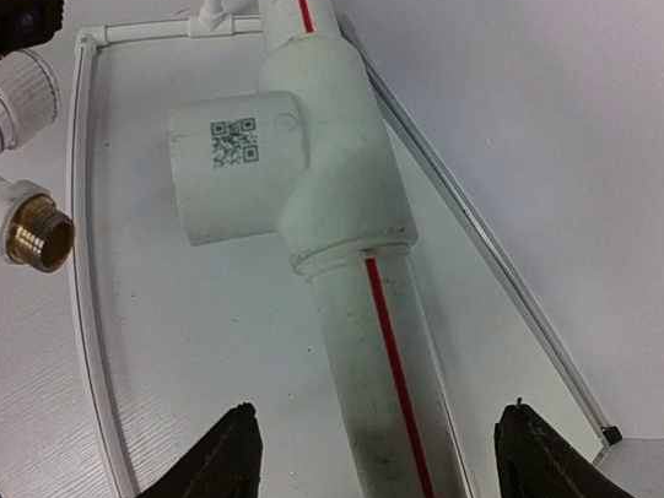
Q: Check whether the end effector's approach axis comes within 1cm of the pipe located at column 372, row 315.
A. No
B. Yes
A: A
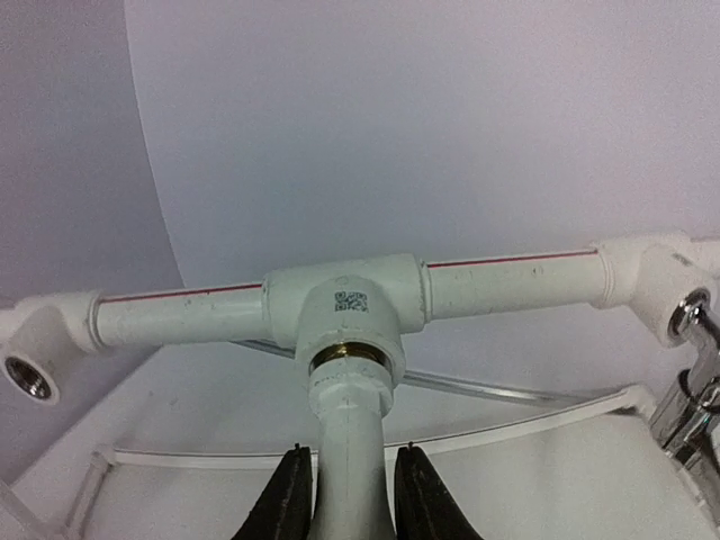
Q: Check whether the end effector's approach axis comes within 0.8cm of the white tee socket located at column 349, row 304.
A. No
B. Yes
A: A
